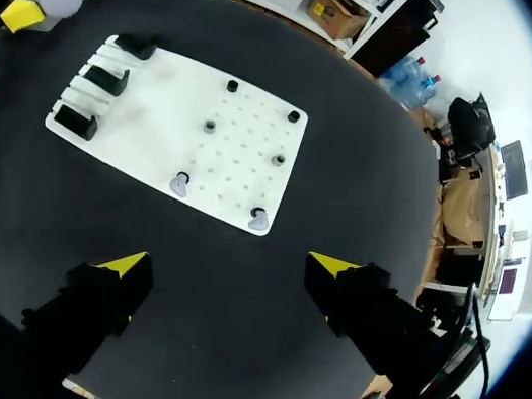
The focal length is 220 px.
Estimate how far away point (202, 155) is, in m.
0.214
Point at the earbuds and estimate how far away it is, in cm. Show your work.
Position in the image: (179, 184)
Endpoints: (176, 196), (181, 172)
Apparent size = sqrt((181 - 176)^2 + (196 - 172)^2) = 25 px
Real size ≈ 2.1 cm
Depth = focal length * real size / apparent size = 220 * 2.1 / 25 = 18.5 cm
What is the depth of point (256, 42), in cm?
26.9
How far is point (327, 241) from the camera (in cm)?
23.2
